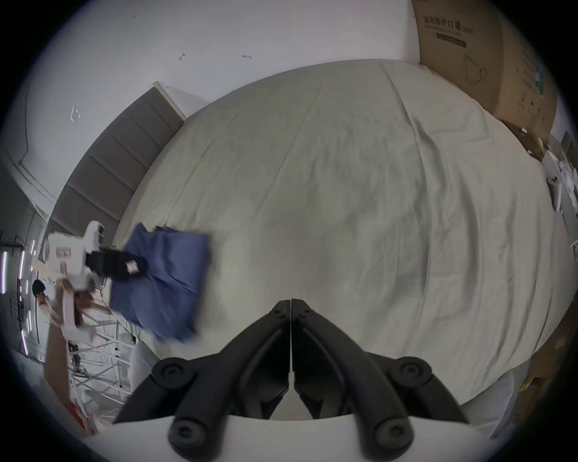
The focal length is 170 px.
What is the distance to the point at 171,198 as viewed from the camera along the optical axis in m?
0.367

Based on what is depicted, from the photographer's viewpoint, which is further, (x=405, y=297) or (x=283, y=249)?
(x=283, y=249)

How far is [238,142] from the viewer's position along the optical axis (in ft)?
1.195

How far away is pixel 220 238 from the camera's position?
0.247 m

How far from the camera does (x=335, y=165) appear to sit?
236 mm

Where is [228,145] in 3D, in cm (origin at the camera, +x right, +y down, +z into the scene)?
(-14.9, -21.2, 37.4)

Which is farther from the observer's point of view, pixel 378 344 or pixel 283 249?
pixel 283 249

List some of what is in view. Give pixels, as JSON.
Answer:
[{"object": "cardboard box", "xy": [488, 63]}, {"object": "shirt", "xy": [163, 281]}]

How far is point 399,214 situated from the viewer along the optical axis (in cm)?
17.5

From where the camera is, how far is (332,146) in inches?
10.11

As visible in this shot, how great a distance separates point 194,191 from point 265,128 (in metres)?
0.217

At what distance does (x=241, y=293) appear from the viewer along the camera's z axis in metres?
0.197

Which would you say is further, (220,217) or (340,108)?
(340,108)

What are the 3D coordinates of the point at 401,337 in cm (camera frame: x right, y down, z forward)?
(11.0, 10.4, 12.3)

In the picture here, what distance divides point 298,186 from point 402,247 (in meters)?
0.160

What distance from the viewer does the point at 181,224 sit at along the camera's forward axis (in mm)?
300

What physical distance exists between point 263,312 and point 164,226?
0.307 metres

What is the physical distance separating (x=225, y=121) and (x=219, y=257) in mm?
502
